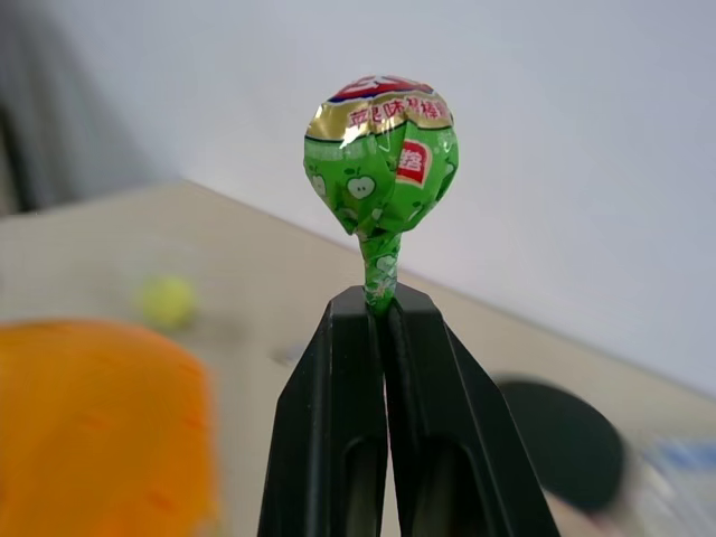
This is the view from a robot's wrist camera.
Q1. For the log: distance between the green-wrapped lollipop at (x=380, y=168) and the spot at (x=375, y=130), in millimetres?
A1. Roughly 7 mm.

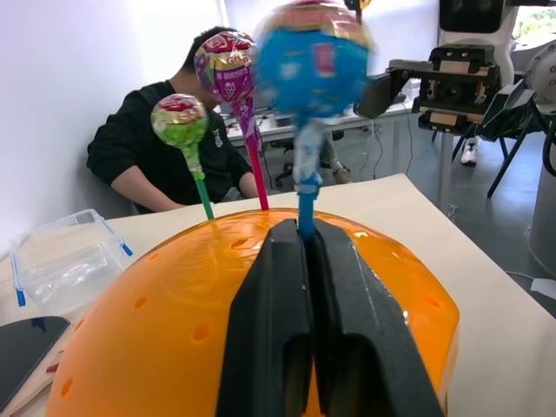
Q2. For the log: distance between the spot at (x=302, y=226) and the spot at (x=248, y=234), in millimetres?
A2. Roughly 62 mm.

